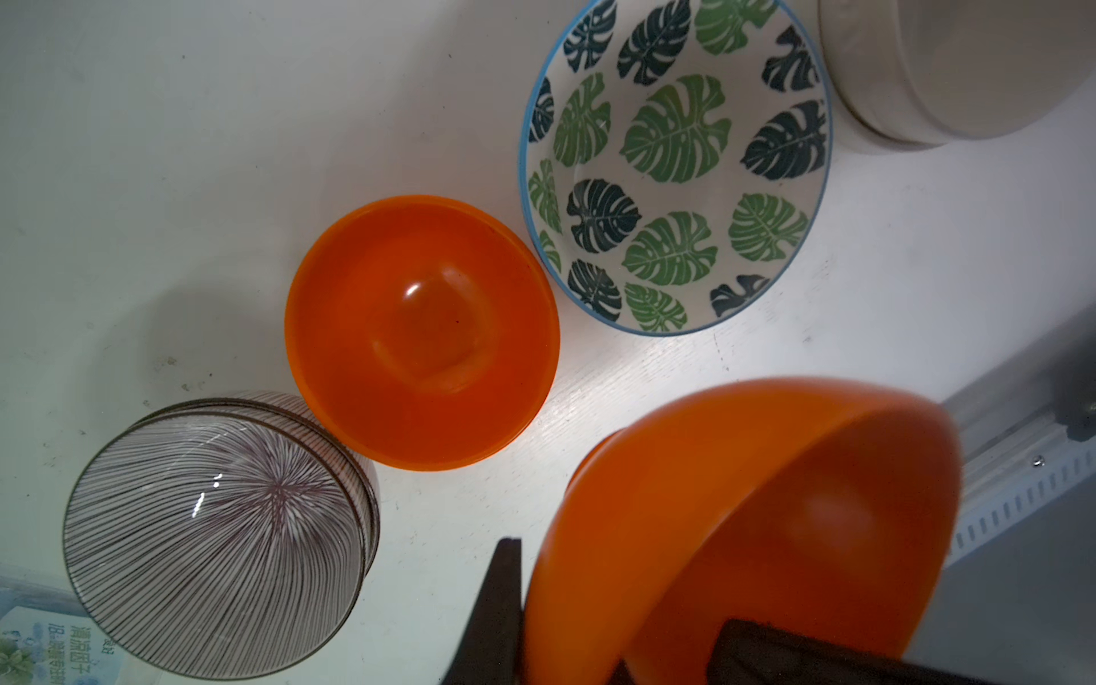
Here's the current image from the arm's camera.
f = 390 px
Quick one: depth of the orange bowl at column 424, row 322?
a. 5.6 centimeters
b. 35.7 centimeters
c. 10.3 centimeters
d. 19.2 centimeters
d. 19.2 centimeters
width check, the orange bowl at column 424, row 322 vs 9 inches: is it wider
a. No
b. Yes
a. No
